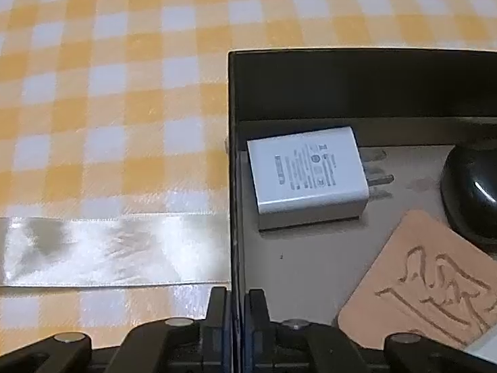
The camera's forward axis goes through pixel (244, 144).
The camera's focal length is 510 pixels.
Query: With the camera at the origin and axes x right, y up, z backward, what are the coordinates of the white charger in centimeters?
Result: (2.9, 0.1, -20.7)
